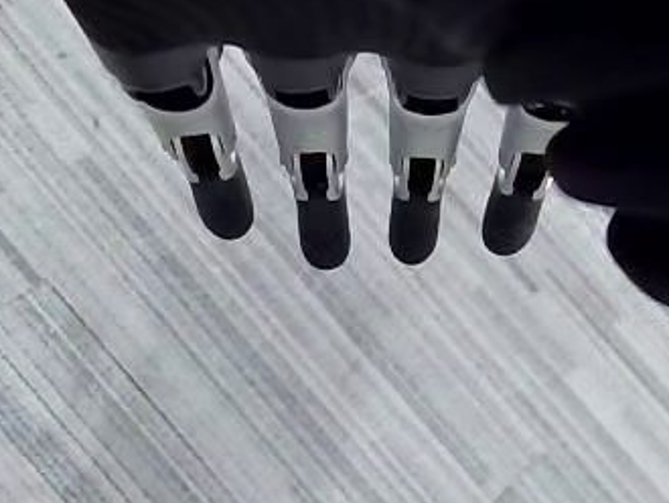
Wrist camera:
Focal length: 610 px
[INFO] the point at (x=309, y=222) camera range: 18 centimetres
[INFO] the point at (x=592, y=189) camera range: 6 centimetres
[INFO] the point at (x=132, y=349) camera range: 58 centimetres
